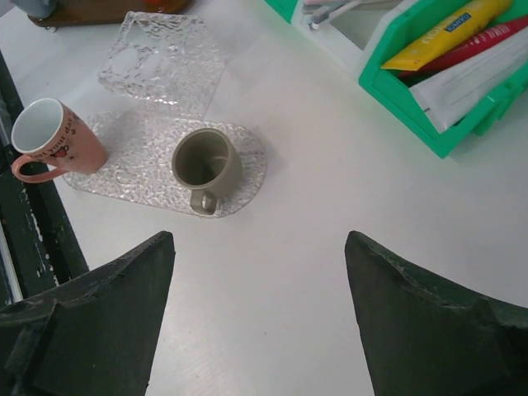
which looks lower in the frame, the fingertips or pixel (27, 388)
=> pixel (27, 388)
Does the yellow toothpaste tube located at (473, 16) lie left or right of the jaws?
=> right
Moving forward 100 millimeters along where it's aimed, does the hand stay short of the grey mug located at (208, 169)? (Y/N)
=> Y
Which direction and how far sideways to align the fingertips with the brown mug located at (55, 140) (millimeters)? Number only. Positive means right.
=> -218
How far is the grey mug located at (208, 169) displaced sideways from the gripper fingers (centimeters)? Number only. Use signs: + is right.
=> -6.1
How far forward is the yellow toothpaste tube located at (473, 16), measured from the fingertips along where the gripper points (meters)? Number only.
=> 0.264
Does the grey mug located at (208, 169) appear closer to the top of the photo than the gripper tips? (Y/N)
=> Y
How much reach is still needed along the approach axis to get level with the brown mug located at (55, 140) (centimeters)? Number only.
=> 20.2
